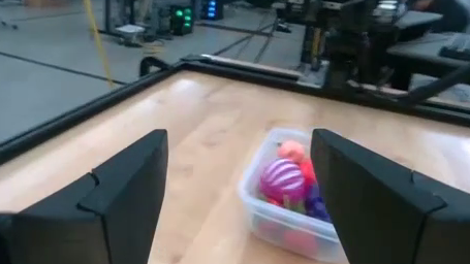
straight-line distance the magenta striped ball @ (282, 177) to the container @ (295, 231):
6.2 cm
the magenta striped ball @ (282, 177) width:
4.5 cm
